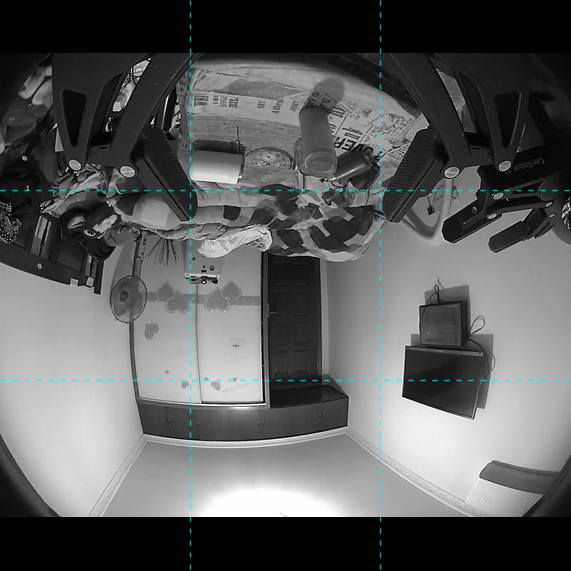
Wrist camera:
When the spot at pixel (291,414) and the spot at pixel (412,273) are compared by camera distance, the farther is the spot at pixel (291,414).
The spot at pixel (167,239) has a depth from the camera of 7 ft.
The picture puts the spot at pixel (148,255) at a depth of 7 ft.
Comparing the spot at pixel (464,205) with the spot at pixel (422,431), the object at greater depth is the spot at pixel (422,431).
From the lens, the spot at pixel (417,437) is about 4 ft away.
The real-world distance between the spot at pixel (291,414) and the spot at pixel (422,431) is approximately 5 ft.
